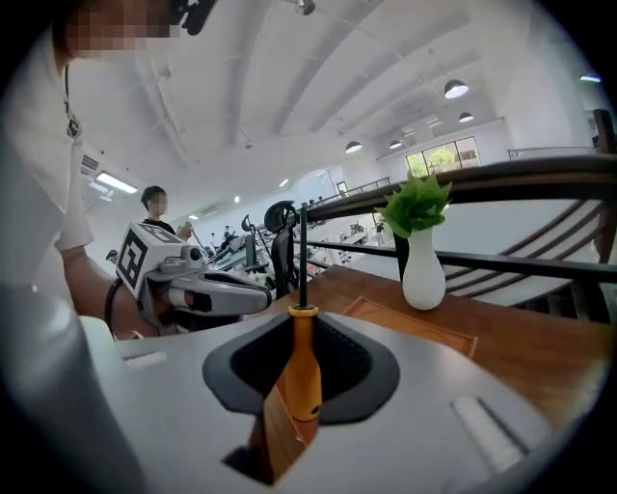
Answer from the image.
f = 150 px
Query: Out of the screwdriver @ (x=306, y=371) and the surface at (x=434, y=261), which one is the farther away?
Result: The surface at (x=434, y=261).
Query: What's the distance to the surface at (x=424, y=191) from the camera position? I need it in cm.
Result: 20.7 centimetres.
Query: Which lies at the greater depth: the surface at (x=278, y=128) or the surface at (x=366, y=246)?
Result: The surface at (x=278, y=128).
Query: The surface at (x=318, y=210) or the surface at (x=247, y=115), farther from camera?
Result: The surface at (x=247, y=115).
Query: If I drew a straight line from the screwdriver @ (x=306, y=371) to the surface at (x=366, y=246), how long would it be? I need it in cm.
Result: 59.1 centimetres.
